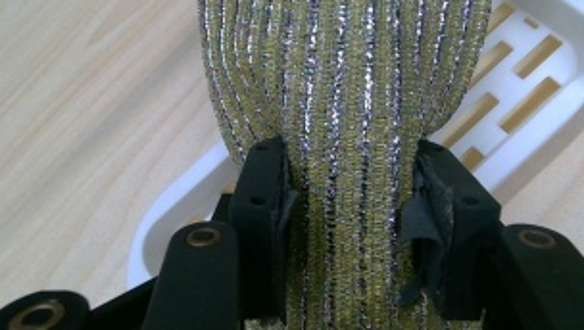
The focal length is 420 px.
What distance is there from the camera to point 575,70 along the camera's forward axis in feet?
0.38

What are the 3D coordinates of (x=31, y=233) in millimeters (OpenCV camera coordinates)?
(-105, 28, 174)

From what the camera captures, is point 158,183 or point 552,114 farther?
point 158,183

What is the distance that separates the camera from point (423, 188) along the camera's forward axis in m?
0.09

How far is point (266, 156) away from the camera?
0.299 ft

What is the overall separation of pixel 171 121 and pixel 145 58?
3.3cm

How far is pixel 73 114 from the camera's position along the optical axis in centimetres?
18.1

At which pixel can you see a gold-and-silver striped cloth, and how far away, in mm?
[346, 45], 88 mm

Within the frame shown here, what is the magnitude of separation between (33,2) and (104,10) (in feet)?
0.14

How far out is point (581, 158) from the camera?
0.13m

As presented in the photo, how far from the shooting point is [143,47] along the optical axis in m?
0.18

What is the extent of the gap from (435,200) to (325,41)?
4.1cm

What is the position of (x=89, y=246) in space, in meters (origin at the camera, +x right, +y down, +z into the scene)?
(-0.078, 0.032, 0.166)

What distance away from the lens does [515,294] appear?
0.06 meters

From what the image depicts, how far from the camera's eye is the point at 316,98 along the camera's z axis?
0.09 m

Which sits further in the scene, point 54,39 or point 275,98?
point 54,39

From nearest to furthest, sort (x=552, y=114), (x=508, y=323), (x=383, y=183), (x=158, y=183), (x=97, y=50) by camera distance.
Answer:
(x=508, y=323) → (x=383, y=183) → (x=552, y=114) → (x=158, y=183) → (x=97, y=50)

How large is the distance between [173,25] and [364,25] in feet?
0.38
